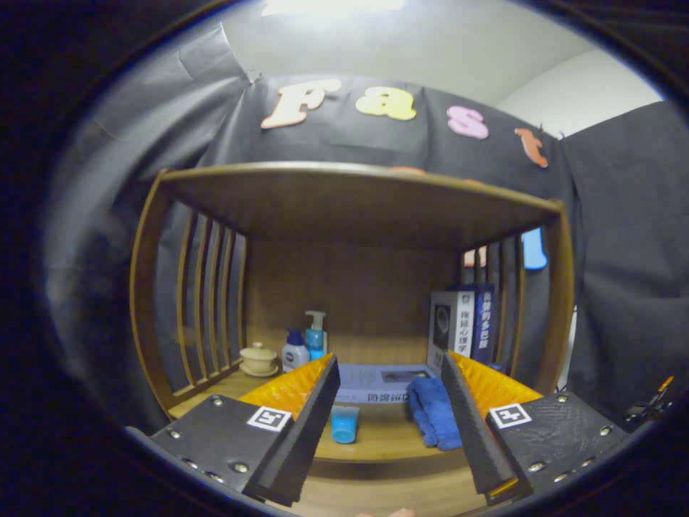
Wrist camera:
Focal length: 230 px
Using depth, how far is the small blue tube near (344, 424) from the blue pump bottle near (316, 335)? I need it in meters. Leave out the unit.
0.221

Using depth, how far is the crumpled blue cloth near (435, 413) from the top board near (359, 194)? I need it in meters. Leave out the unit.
0.328

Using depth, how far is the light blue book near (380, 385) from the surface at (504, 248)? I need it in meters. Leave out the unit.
0.366

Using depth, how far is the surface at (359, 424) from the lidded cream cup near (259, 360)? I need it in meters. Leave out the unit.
0.253

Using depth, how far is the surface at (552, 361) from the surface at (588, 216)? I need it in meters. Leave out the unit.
1.066

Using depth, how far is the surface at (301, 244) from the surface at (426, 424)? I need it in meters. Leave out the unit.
0.486

